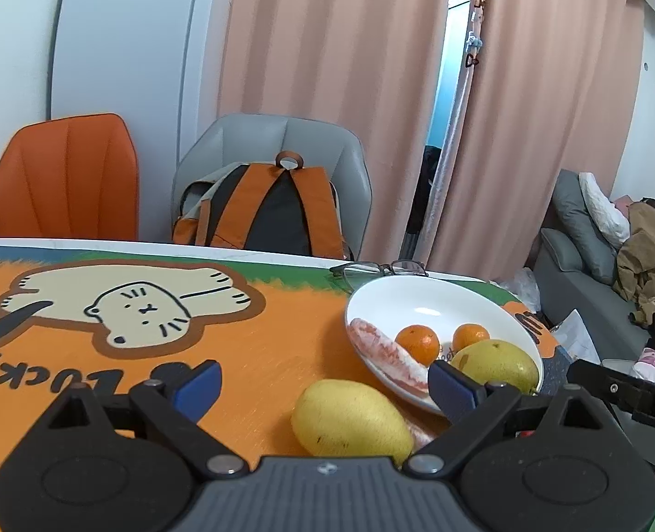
1. Judging from the image, how far is the point at [543, 33] from the point at [379, 149] (metres)?
1.15
2. Work out how far the point at [379, 149] is from the camera's viewpoint. [metres]
1.46
3. How far off is the point at [580, 244] from whoever took this picture (metres)?
1.58
4. depth of the point at [543, 33]
[metres]
1.19
5. Calculate the distance from the point at [423, 217] to the point at [480, 342]. [metres]
1.53
6. Estimate the true distance between the point at [385, 112] and the point at [587, 337]. [metres]
1.39
7. Guess how far the point at [587, 337] is from the lens. [metres]
1.24
8. Distance of the point at [480, 342] from the lens (metres)?
0.26
